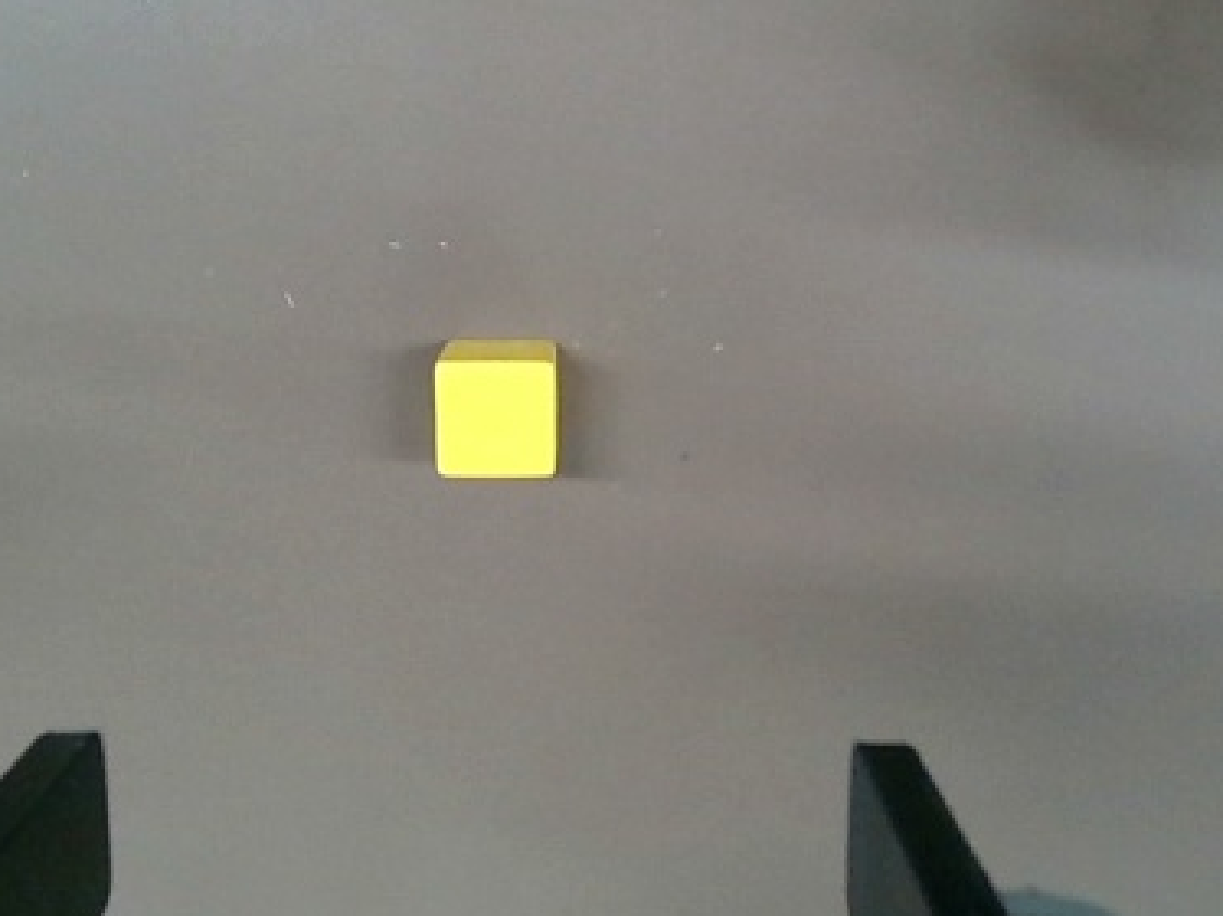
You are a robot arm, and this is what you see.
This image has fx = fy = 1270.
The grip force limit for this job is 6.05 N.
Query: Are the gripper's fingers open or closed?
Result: The gripper is open.
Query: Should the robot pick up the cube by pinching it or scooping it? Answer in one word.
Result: Pinching
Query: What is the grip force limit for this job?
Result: 6.05 N
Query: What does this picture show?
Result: A small yellow cube sits on a plain grey-brown surface, with two dark gripper fingers showing at the bottom edge.
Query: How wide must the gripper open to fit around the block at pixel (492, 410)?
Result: 0.052m wide.
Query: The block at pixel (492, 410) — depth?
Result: Roughly 0.522m from the viewpoint.
